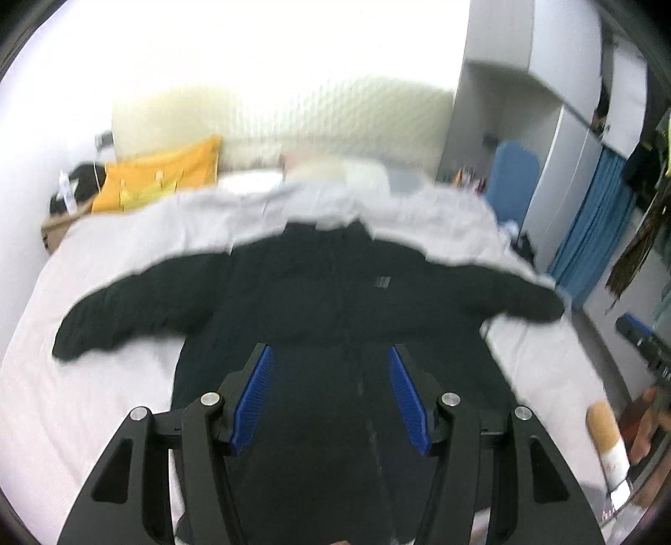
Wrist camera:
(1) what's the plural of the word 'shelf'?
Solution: The plural of 'shelf' is 'shelves'.
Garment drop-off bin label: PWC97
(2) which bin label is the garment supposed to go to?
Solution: The garment should go to the bin labelled PWC97.
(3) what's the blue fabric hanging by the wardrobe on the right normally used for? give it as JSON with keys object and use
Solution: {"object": "curtain", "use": "covering an opening or blocking the view"}
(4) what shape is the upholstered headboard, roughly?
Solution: It's a wide rectangle with rounded corners.
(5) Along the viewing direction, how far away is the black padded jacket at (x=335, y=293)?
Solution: Roughly 50.5 cm
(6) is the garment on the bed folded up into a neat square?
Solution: No, it's spread out.
